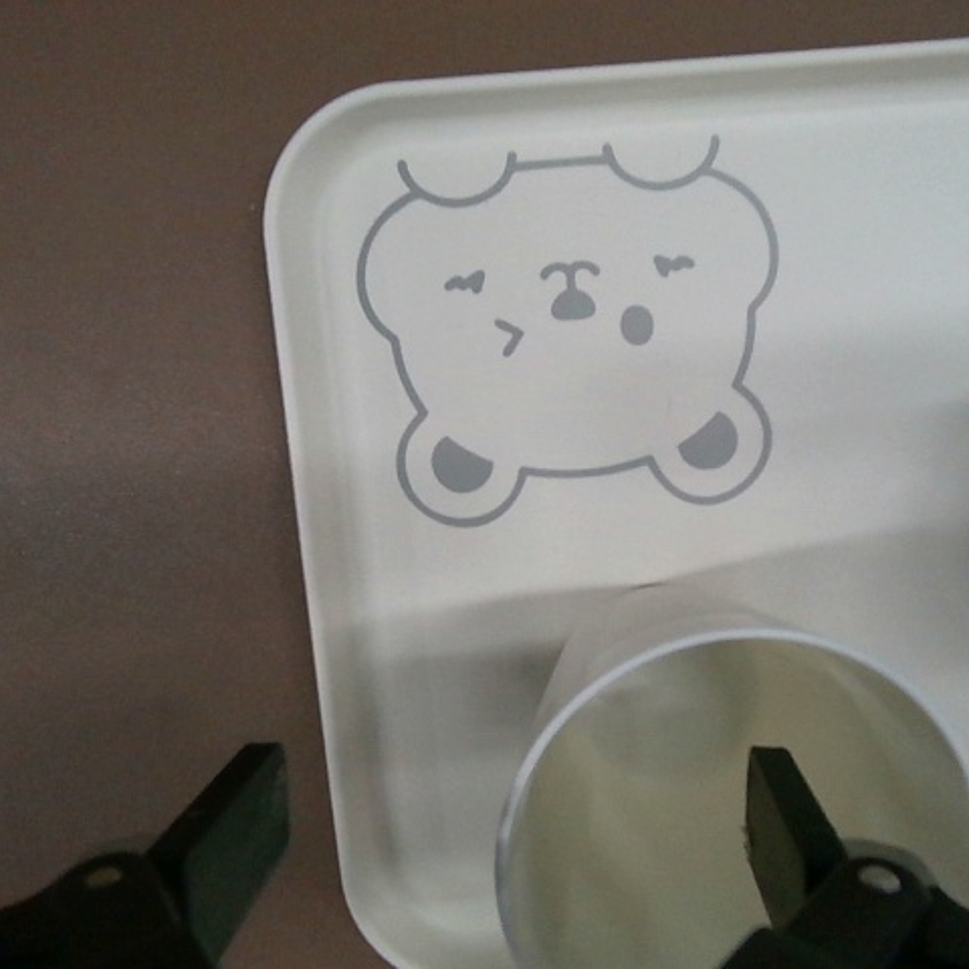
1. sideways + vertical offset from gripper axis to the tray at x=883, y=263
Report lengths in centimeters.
right 9cm / up 12cm
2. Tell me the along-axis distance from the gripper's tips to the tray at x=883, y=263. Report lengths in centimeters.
4cm
